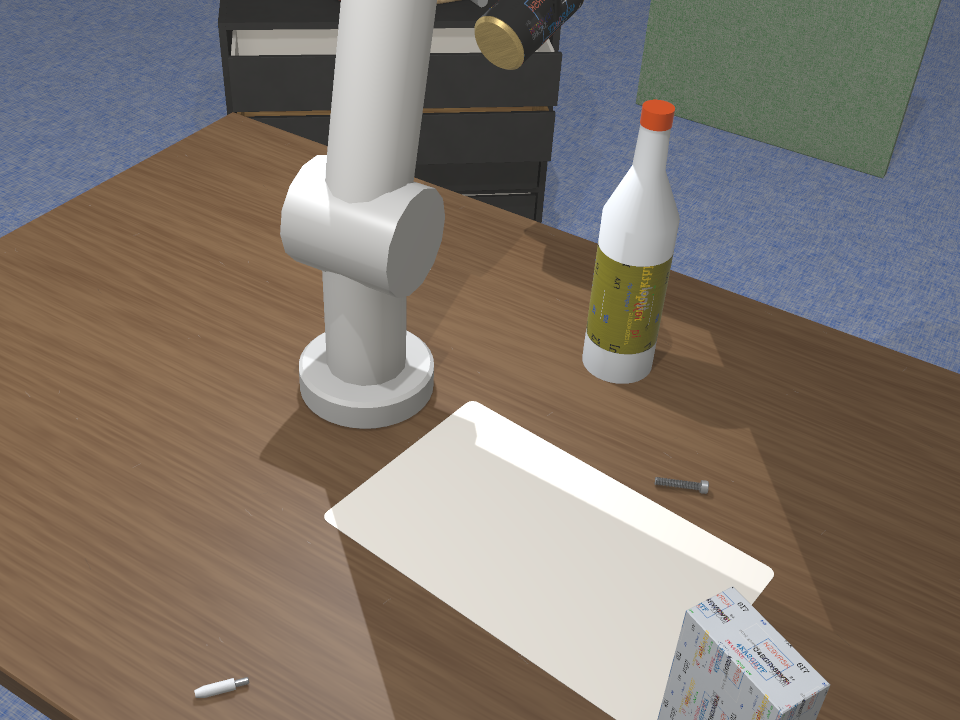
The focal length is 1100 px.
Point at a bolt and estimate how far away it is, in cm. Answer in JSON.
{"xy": [684, 484], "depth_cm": 105.0}
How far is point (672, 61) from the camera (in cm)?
363.2
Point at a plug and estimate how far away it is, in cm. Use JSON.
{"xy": [220, 687], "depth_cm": 85.2}
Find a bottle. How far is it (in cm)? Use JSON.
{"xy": [634, 258], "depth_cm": 107.5}
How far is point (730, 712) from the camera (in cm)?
70.8
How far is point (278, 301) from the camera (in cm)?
125.8
